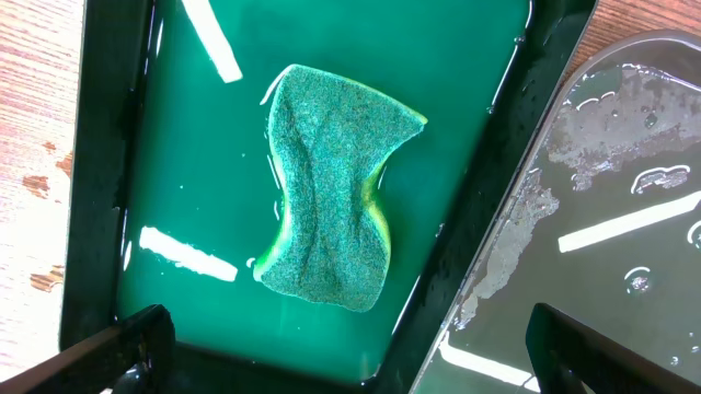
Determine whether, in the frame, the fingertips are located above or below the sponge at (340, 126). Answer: The fingertips appear below the sponge at (340, 126) in the frame.
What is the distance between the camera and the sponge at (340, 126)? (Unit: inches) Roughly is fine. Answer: Along the camera's viewing axis, the sponge is 6 inches out.
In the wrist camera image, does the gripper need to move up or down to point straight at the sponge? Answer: In the camera picture, the vertical way to aim at the sponge is up.
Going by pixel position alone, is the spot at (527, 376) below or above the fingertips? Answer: The spot at (527, 376) appears below the fingertips in the photo.
